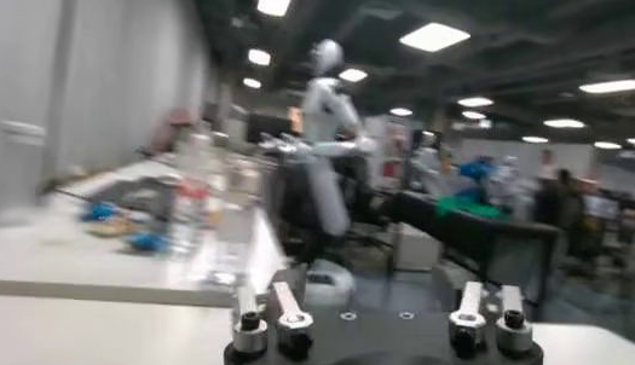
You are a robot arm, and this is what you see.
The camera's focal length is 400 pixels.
Q: Based on this photo, what's the distance between pixel (369,218) and pixel (96,185) (m)? No need to be exact.
A: Roughly 3.0 m
Q: Which is nearer to us in this shot, pixel (426,215) or pixel (369,218)?
A: Pixel (426,215)
Q: I'd like the distance from the camera to pixel (62,73). (Unit: m) No need to be exact.
A: Roughly 2.8 m
